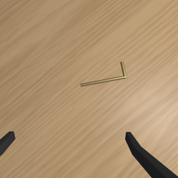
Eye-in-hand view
how far ahead of the gripper tips is the hex key along its axis
4.3 in

need to line up on the hex key, how much each way
right: 2.3 in / up: 1.3 in

